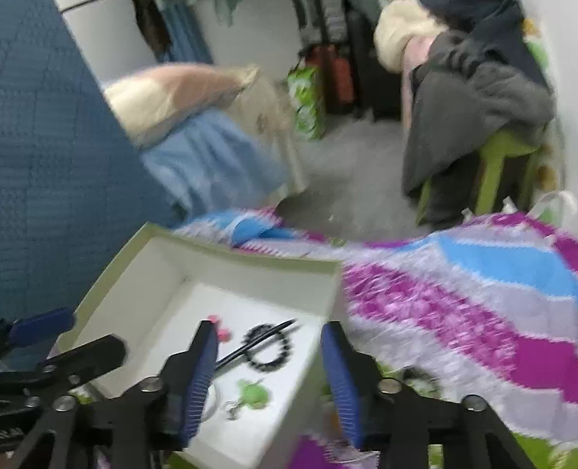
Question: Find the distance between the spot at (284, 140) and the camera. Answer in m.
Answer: Depth: 0.85 metres.

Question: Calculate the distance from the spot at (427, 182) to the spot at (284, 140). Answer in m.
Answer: It's about 0.44 metres.

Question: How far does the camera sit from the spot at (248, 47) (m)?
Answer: Around 1.97 metres.

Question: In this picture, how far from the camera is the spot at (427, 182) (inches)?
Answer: I'd say 32 inches.

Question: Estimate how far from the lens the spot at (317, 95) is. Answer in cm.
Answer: 136 centimetres or so.

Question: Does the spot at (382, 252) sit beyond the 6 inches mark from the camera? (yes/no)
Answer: Yes.

